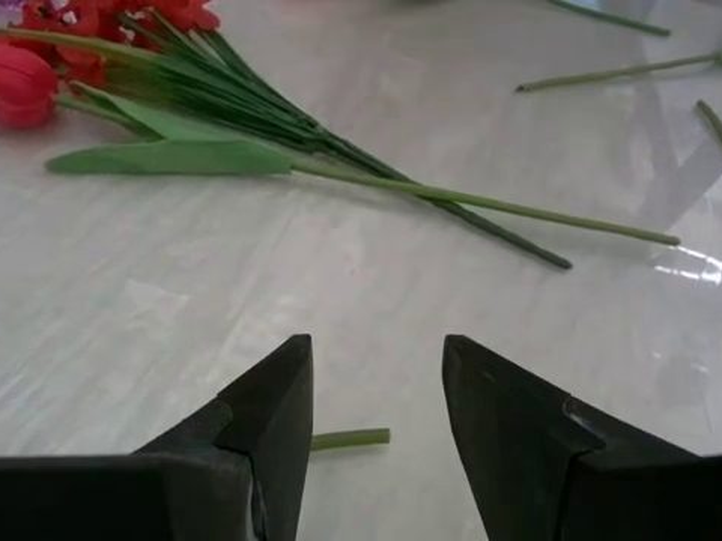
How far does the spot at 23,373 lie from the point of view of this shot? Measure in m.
The depth is 0.146 m.
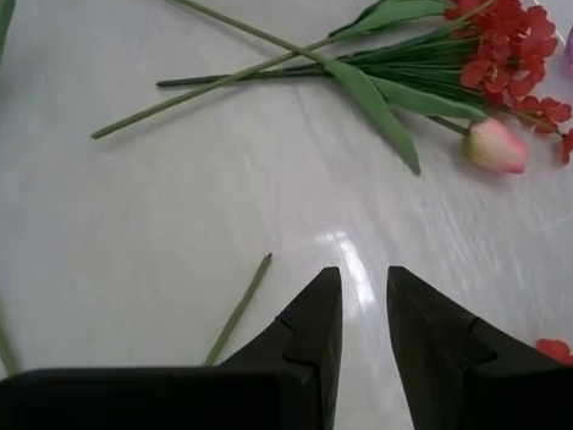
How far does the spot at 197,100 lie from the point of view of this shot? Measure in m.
The depth is 0.286 m.
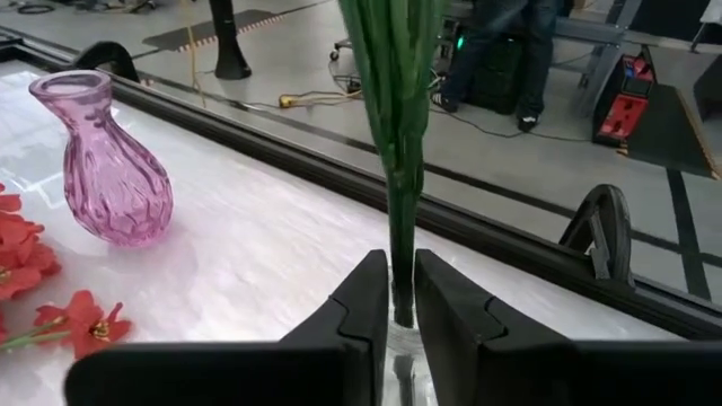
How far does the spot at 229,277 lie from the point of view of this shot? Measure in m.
The depth is 0.238 m.
